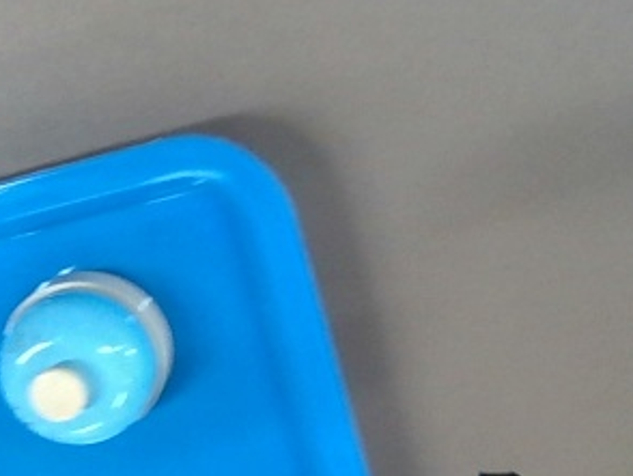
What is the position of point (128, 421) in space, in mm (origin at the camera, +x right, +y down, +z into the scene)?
(-70, 68, 312)

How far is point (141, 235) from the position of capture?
320 mm

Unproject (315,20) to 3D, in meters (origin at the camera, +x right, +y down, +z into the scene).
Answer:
(-0.001, -0.079, 0.298)

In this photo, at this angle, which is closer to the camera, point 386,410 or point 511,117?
point 511,117

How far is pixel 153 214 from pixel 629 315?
185 millimetres

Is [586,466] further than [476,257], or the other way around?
[586,466]

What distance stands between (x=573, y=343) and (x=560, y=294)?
0.82 inches

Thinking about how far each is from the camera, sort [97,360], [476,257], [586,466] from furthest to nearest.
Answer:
1. [586,466]
2. [476,257]
3. [97,360]

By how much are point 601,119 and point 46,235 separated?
0.213 m

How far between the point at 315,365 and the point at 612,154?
132 millimetres

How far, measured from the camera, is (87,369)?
29.5 centimetres

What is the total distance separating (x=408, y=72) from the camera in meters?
0.302

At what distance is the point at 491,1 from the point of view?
0.964ft

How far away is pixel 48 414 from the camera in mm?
294

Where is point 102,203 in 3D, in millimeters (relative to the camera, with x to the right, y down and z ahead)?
(-81, -13, 313)

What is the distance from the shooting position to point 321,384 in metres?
0.298

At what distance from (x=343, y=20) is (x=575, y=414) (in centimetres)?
17.8

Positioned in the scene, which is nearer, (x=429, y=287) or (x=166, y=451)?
(x=429, y=287)

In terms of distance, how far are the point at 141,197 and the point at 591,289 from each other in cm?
17.4

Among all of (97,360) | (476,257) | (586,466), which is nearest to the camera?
(97,360)

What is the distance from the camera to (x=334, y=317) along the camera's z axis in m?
0.328

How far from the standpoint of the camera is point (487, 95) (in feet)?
0.993

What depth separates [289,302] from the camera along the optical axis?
0.954 feet
